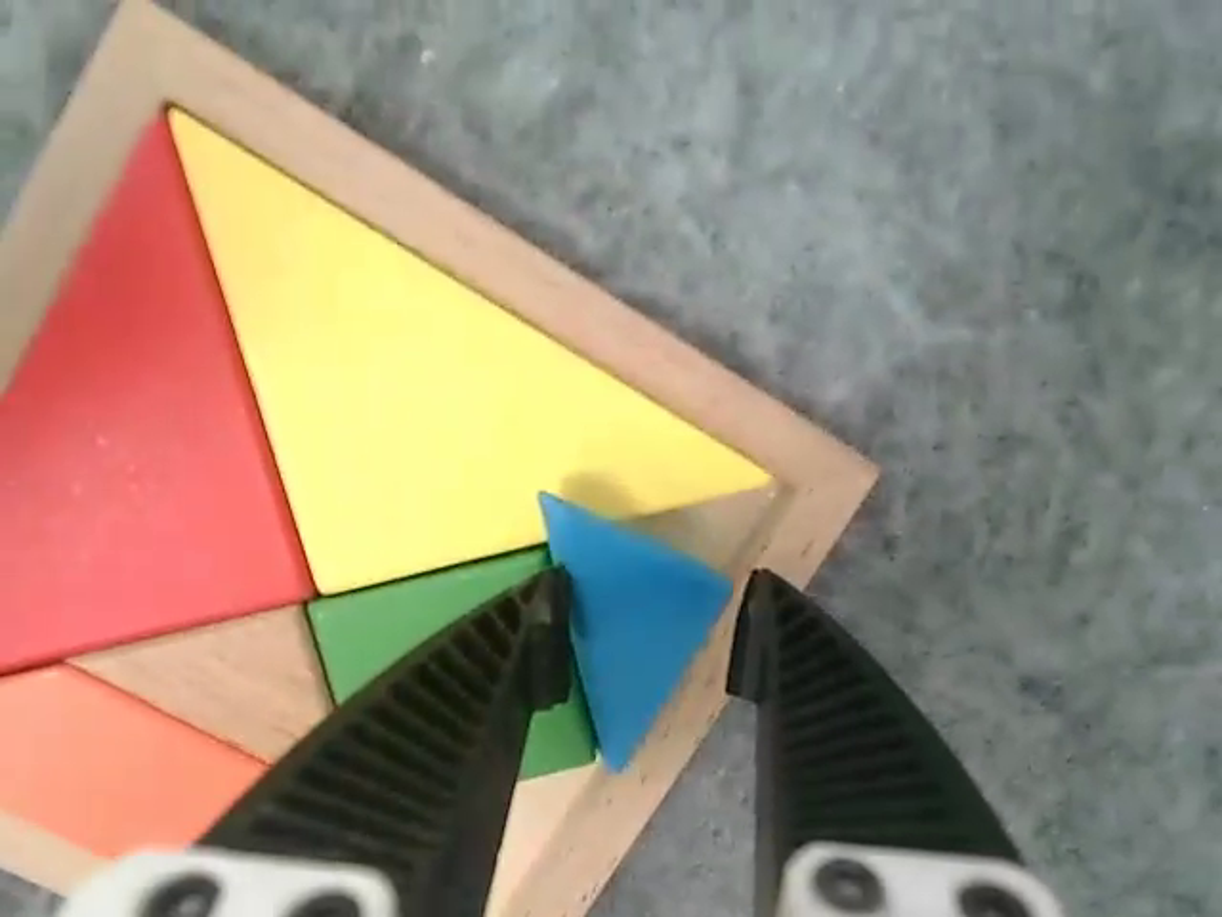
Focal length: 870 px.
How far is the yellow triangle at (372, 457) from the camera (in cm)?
12.6
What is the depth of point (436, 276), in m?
0.122
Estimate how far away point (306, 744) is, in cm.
8.9
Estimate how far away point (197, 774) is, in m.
0.130
